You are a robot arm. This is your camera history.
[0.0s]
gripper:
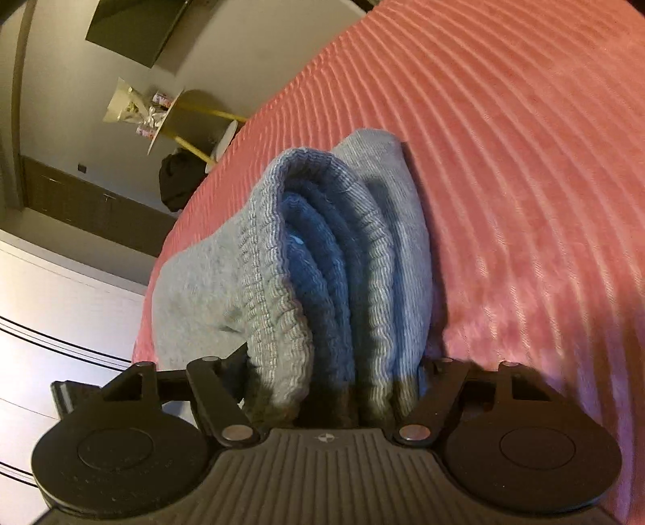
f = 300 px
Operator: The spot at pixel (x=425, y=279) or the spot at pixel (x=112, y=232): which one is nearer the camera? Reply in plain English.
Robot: In the depth comparison of the spot at pixel (x=425, y=279) and the spot at pixel (x=112, y=232), the closer one is the spot at pixel (x=425, y=279).
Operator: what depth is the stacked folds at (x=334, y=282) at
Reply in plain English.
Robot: The distance from the camera to the stacked folds at (x=334, y=282) is 10.9 centimetres.
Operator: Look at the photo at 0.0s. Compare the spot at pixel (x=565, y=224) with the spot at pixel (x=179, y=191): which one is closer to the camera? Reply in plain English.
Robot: Of the spot at pixel (x=565, y=224) and the spot at pixel (x=179, y=191), the camera is closer to the spot at pixel (x=565, y=224).
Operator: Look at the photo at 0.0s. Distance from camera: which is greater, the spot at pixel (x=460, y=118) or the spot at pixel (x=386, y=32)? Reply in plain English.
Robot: Of the spot at pixel (x=460, y=118) and the spot at pixel (x=386, y=32), the one with the larger depth is the spot at pixel (x=386, y=32).
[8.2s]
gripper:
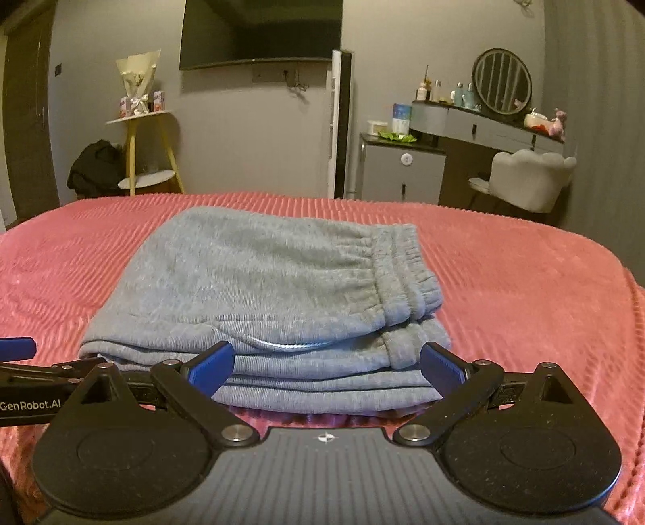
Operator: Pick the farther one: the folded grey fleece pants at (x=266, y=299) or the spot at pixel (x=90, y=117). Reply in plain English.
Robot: Between the spot at pixel (x=90, y=117) and the folded grey fleece pants at (x=266, y=299), the one that lies farther from the camera is the spot at pixel (x=90, y=117).
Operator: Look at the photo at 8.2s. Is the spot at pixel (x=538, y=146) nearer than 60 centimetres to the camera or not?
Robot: no
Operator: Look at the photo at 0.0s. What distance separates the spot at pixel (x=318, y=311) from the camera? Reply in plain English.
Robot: Along the camera's viewing axis, the spot at pixel (x=318, y=311) is 9.9 centimetres out.
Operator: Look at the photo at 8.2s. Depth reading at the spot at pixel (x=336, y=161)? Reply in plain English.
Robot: Measured from the camera, the spot at pixel (x=336, y=161) is 147.4 centimetres away.
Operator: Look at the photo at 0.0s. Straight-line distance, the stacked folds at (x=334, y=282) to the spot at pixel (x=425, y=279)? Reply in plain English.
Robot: The spot at pixel (x=425, y=279) lies at a distance from the stacked folds at (x=334, y=282) of about 4.0 centimetres.
